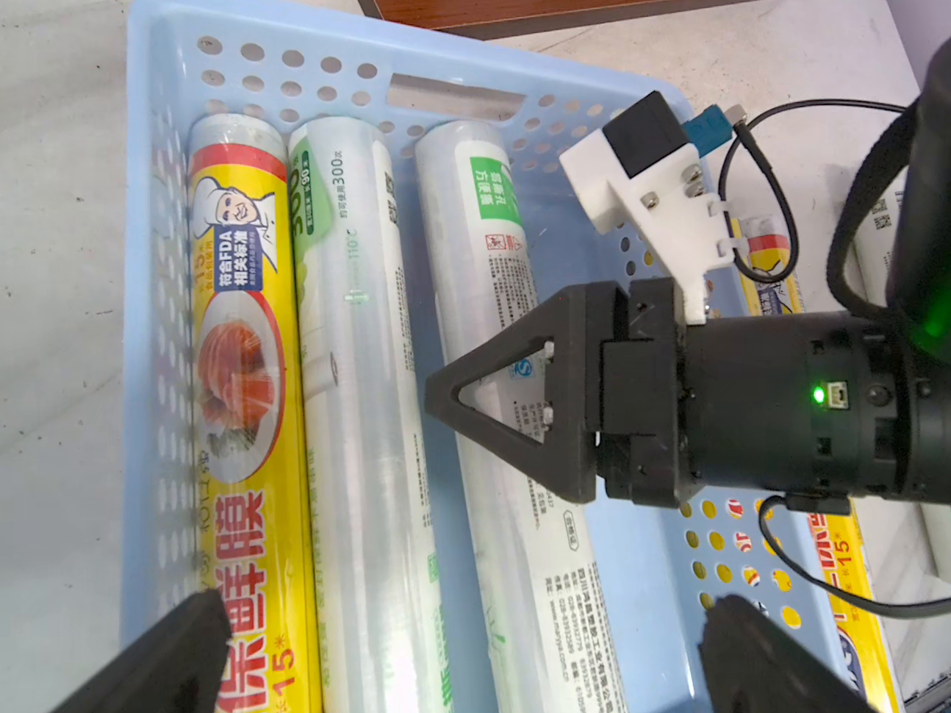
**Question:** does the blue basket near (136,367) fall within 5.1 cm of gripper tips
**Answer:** no

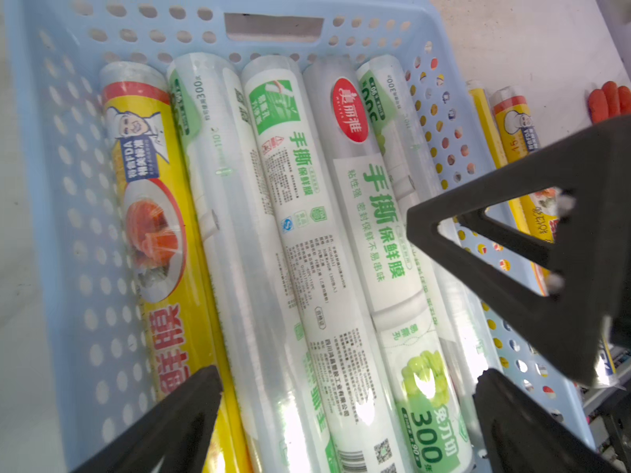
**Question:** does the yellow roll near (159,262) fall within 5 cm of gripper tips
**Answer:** no

